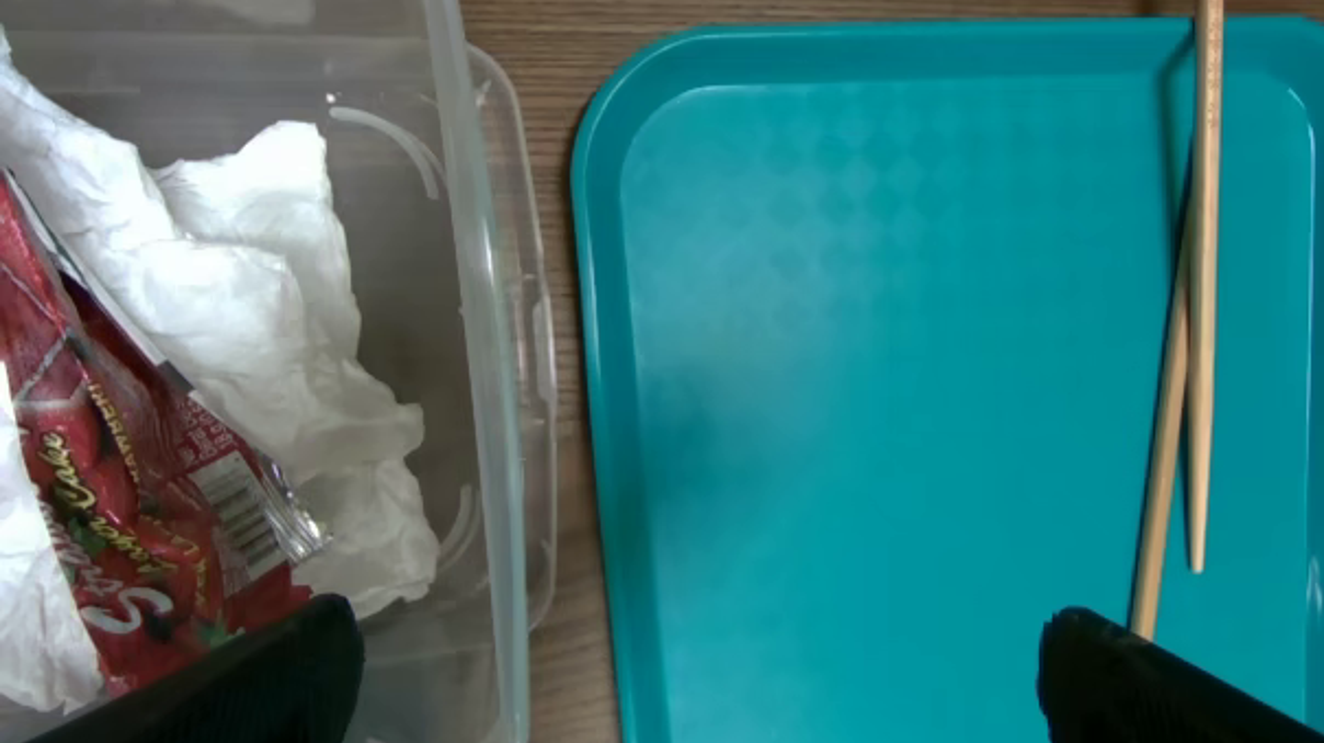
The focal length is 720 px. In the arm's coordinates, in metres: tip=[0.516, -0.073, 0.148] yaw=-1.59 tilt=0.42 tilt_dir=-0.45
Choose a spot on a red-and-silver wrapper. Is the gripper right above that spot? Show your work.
Red-and-silver wrapper: at (132, 513)
Spot straight below the gripper: (620, 455)
Offset right in the image ≈ -0.113 m
Offset up in the image ≈ -0.001 m
Image right, in the arm's axes = (cos(yaw), sin(yaw)) = (cos(-1.59), sin(-1.59)) = (-0.019, -1.000)
Image up, in the arm's axes = (-sin(yaw), cos(yaw)) = (1.000, -0.019)
Move = offset right · image right + offset up · image up = -0.113 · (-0.019, -1.000) + (-0.001) · (1.000, -0.019) = (0.001, 0.113) m
Goal = tip + move = (0.516, -0.073) + (0.001, 0.113) = (0.517, 0.040) m
Distance to move = √(0.001² + 0.113²) = 0.113 m
Lined up (within 0.02 m)? 0.113 ≥ 0.02, so no
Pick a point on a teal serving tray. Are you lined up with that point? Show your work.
Teal serving tray: at (880, 382)
Spot straight below the gripper: (620, 455)
Offset right in the image ≈ 0.094 m
Offset up in the image ≈ 0.024 m
Image right, in the arm's axes = (cos(yaw), sin(yaw)) = (cos(-1.59), sin(-1.59)) = (-0.019, -1.000)
Image up, in the arm's axes = (-sin(yaw), cos(yaw)) = (1.000, -0.019)
Move = offset right · image right + offset up · image up = 0.094 · (-0.019, -1.000) + 0.024 · (1.000, -0.019) = (0.022, -0.094) m
Goal = tip + move = (0.516, -0.073) + (0.022, -0.094) = (0.538, -0.167) m
Distance to move = √(0.022² + (-0.094)²) = 0.097 m
Lined up (within 0.02 m)? 0.097 ≥ 0.02, so no
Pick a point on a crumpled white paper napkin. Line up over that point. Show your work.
Crumpled white paper napkin: at (277, 272)
Spot straight below the gripper: (620, 455)
Offset right in the image ≈ -0.092 m
Offset up in the image ≈ 0.055 m
Image right, in the arm's axes = (cos(yaw), sin(yaw)) = (cos(-1.59), sin(-1.59)) = (-0.019, -1.000)
Image up, in the arm's axes = (-sin(yaw), cos(yaw)) = (1.000, -0.019)
Move = offset right · image right + offset up · image up = -0.092 · (-0.019, -1.000) + 0.055 · (1.000, -0.019) = (0.057, 0.091) m
Goal = tip + move = (0.516, -0.073) + (0.057, 0.091) = (0.573, 0.018) m
Distance to move = √(0.057² + 0.091²) = 0.107 m
Already lined up (within 0.02 m)? 0.107 ≥ 0.02, so no
